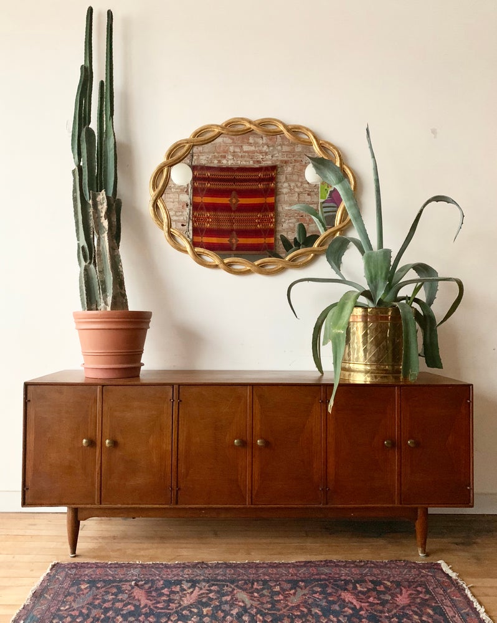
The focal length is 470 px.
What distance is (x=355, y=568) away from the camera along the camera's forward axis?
5.50 ft

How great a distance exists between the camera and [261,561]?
5.67ft

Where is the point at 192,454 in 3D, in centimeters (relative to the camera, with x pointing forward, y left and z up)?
(176, 21, -53)

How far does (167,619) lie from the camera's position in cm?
139

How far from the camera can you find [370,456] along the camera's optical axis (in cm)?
176

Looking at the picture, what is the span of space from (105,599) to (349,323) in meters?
1.27

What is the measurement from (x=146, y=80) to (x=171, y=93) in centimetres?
13

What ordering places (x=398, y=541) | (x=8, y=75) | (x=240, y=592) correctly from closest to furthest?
(x=240, y=592), (x=398, y=541), (x=8, y=75)

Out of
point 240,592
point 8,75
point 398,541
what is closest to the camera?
point 240,592

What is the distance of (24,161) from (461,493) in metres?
2.40

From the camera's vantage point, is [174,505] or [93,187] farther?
[93,187]

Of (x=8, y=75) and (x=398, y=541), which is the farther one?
(x=8, y=75)

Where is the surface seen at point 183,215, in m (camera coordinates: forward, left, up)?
(2.24, 0.31, 0.46)

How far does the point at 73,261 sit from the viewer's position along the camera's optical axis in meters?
2.25

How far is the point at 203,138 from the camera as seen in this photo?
2240mm

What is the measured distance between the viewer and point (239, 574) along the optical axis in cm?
163

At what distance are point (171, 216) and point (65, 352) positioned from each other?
2.69ft

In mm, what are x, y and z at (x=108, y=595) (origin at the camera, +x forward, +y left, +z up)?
(1499, 448, -905)

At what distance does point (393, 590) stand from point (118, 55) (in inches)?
99.6

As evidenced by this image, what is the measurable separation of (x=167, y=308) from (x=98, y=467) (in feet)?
2.64

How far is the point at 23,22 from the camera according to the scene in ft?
7.48

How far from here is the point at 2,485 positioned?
220cm
